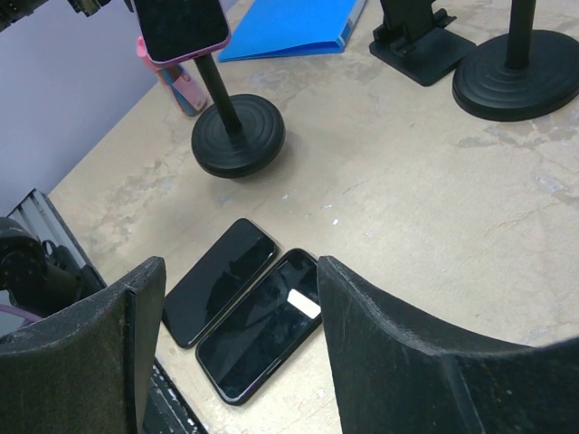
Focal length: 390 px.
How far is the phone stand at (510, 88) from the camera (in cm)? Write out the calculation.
Actual size ≈ 11.0 cm
Edges: (485, 119), (558, 32)
Size in the image = √((558 − 485)² + (119 − 32)²) = 114 px
Depth = focal length × actual size ÷ size in the image = 390 × 11.0 ÷ 114 = 37.6 cm
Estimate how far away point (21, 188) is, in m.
0.689
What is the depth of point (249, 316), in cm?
38.2
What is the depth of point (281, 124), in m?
0.441
